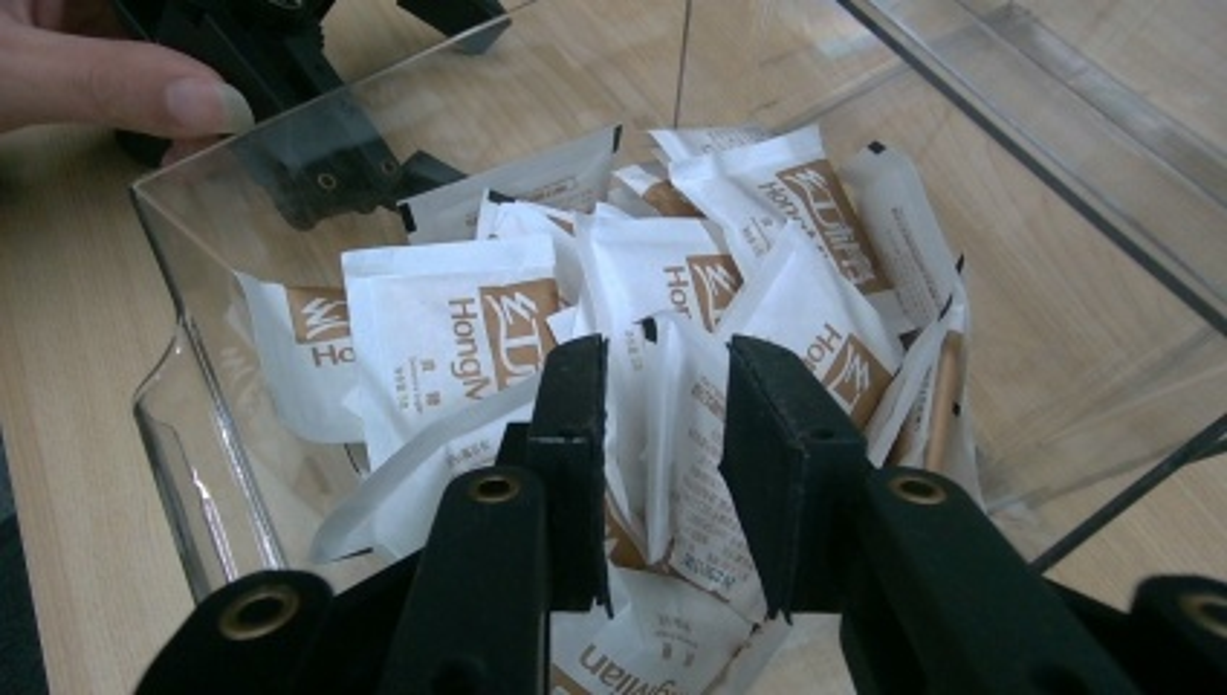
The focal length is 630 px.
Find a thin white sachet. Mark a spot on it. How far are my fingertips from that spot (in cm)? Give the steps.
Where the fingertips would meet: at (662, 383), depth ≈ 11.2 cm
Thin white sachet: at (452, 302), depth ≈ 14.7 cm
Forward = object depth − fingertip depth = 14.7 − 11.2 = 3.5 cm
Right of the fingertips ≈ -4.6 cm
Down from the fingertips ≈ -1.7 cm
Straight-line distance = √(forward² + right² + down²) = √(3.5² + (-4.6)² + (-1.7)²) = 6.0 cm
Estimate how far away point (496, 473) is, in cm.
7.2
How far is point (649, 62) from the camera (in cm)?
27.0
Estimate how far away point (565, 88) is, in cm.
26.2
